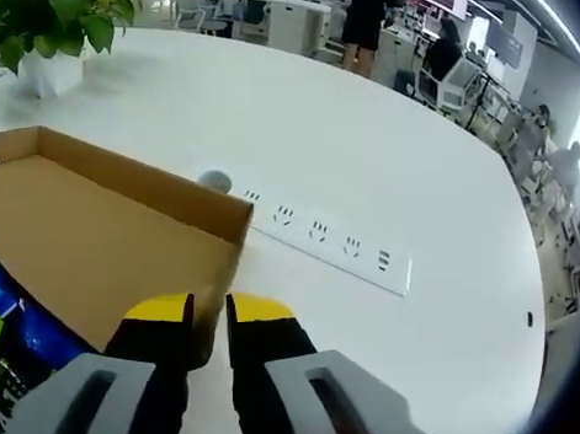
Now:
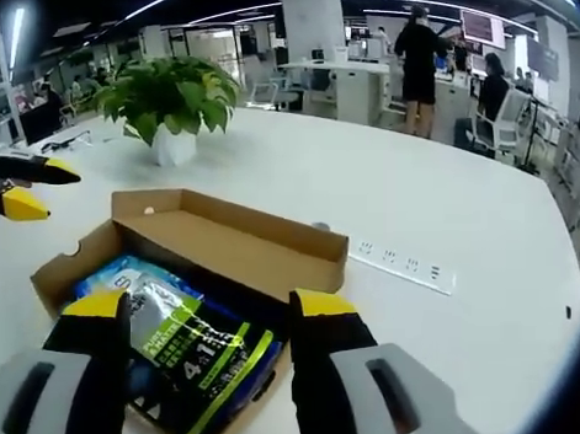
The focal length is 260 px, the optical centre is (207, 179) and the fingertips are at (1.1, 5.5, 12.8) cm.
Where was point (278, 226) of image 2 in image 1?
[163, 187]
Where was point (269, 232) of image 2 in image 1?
[150, 195]
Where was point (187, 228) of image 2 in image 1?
[40, 183]
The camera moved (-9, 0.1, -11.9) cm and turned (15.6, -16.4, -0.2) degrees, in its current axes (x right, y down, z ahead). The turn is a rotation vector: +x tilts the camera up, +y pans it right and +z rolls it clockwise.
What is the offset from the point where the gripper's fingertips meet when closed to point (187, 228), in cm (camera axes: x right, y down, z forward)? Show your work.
Same point in image 1: (40, 183)
Lens distortion: too large to triangulate
Estimated depth ≈ 37.9 cm
Right of the camera = (x − centre x) × depth ÷ focal length = (187 − 207) × 37.9 ÷ 260 = -2.9 cm
Down from the camera = (y − centre y) × depth ÷ focal length = (228 − 179) × 37.9 ÷ 260 = 7.1 cm
Offset = (right, down, depth) − fingertips = (-2.9, 7.1, 37.9) − (1.1, 5.5, 12.8) = (-4.0, 1.6, 25.1) cm
Between the fingers? no
